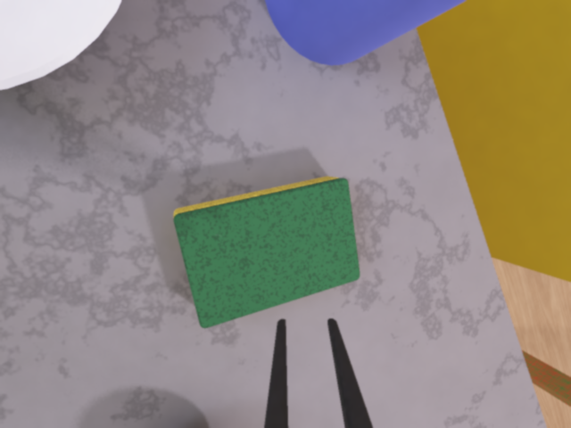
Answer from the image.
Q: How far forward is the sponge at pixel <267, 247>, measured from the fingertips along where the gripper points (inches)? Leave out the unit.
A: 1.9
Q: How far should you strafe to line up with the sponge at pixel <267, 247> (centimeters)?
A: left: 1.8
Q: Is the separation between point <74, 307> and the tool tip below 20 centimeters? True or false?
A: True
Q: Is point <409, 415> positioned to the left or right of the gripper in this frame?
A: right
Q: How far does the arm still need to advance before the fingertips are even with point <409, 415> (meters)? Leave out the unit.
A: 0.065
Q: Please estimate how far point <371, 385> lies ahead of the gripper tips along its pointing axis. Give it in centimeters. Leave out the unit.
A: 6.4
